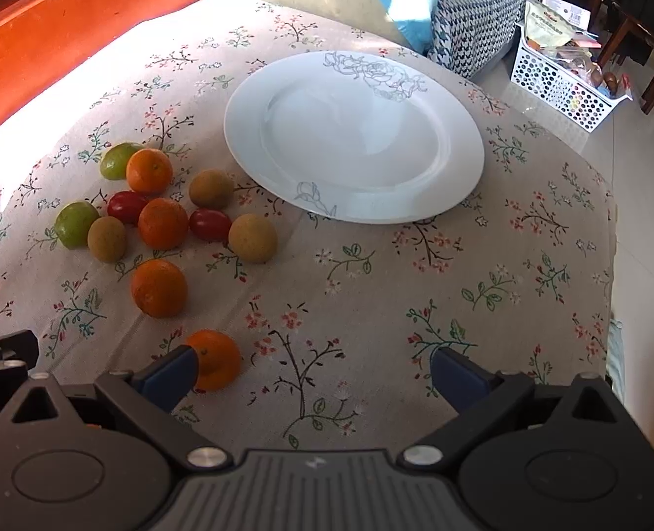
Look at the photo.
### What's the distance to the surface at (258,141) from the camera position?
Approximately 24.6 centimeters

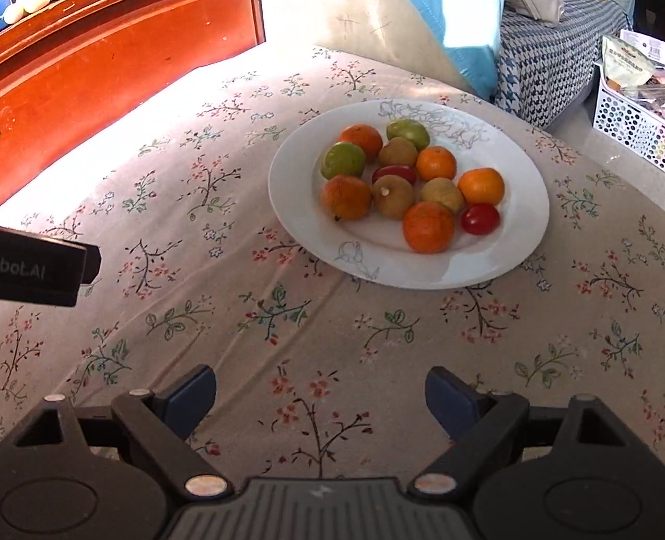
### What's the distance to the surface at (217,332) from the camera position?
Approximately 20.9 centimeters

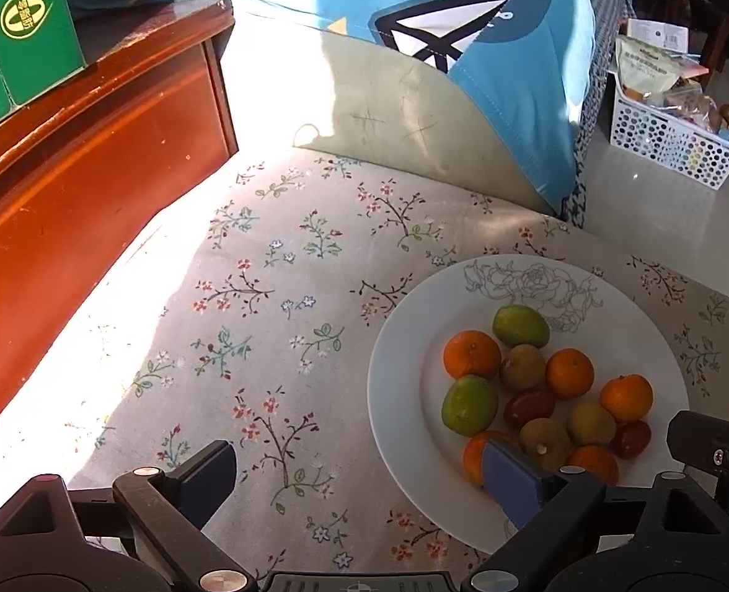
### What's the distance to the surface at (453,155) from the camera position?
Approximately 36.0 centimeters

